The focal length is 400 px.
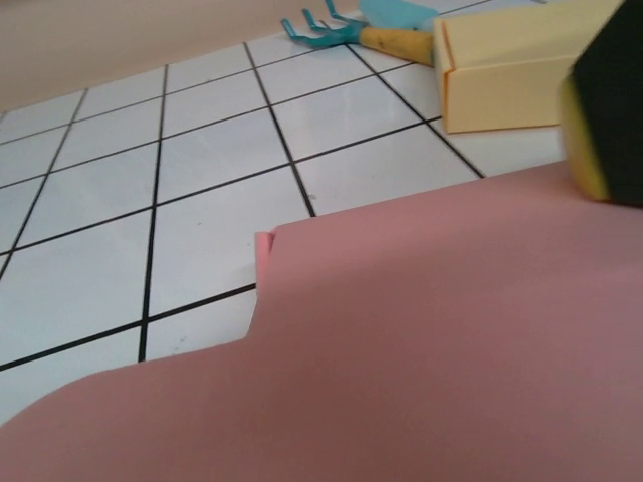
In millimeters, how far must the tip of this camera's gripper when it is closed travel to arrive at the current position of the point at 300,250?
63

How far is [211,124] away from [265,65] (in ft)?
0.392

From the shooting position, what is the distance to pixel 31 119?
439mm

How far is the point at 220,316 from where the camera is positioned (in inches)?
7.60

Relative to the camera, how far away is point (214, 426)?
0.068 meters

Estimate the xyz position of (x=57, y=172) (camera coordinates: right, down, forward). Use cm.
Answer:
(-22.4, -6.1, 33.7)

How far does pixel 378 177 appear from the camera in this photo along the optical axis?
0.812ft

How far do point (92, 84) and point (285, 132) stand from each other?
34.1 cm

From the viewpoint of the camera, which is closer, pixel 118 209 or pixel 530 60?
pixel 530 60

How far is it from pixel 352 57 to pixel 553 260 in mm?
351

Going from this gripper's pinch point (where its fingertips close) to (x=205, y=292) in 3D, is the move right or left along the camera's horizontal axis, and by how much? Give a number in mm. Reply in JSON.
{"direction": "left", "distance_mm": 61}

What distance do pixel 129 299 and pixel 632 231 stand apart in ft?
0.710

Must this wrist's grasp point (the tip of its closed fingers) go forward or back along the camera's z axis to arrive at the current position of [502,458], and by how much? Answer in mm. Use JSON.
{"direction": "back", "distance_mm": 36}

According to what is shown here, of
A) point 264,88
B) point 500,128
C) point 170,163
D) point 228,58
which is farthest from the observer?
point 228,58

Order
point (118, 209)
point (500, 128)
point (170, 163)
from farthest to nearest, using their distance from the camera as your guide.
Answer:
1. point (170, 163)
2. point (118, 209)
3. point (500, 128)

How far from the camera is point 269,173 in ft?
0.900

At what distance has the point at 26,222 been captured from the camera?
29.0 cm

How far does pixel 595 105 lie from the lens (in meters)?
0.101

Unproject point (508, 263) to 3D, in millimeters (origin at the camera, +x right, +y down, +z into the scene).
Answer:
(48, 5, 99)

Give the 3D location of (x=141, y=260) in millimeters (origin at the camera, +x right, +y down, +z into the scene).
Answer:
(-106, 10, 234)

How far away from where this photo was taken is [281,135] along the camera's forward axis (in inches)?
12.12

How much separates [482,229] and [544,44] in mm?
189

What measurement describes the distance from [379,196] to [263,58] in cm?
28.6

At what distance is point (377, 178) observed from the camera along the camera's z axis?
247 mm

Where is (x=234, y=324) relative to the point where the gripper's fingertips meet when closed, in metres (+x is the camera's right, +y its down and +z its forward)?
(-0.042, 0.004, 0.094)

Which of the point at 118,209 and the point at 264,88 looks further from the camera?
the point at 264,88
